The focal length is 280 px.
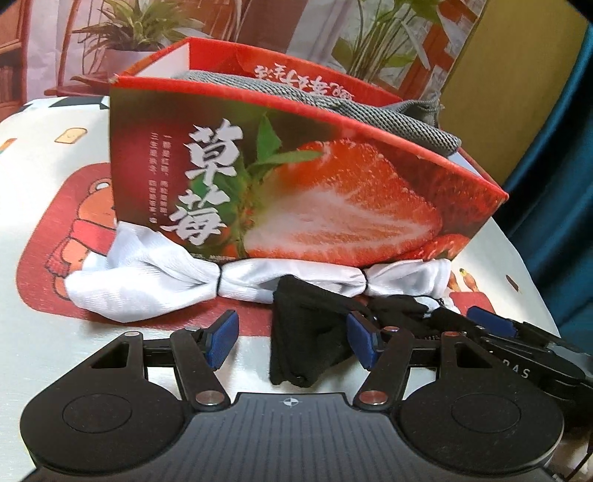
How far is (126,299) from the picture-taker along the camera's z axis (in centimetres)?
13.6

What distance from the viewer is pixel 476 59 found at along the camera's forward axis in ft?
1.48

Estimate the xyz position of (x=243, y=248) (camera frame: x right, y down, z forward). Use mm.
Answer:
(-33, -1, 190)

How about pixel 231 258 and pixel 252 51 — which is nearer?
pixel 231 258

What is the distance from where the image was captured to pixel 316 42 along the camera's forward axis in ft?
1.51

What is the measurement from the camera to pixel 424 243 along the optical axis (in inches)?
8.56

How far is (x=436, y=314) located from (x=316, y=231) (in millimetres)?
109

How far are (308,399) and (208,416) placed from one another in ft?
0.08

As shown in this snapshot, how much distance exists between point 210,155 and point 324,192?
0.07 m

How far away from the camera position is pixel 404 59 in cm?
49.0

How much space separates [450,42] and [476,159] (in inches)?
12.74

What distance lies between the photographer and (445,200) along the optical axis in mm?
182

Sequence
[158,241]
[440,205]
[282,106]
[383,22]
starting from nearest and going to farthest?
[282,106], [158,241], [440,205], [383,22]

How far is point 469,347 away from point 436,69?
0.70m

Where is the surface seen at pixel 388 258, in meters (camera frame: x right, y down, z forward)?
(0.082, 0.006, 0.225)

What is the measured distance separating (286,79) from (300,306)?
0.28 meters

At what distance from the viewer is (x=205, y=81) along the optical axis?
208 mm

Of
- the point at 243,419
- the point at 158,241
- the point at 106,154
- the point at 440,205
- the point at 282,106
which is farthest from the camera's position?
the point at 106,154

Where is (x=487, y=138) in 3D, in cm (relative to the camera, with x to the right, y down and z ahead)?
(52.0, -29.7, 55.6)

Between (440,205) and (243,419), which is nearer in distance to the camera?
(243,419)

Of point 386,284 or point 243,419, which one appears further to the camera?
point 386,284

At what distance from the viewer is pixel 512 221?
58.1 centimetres

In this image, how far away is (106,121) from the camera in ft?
0.96
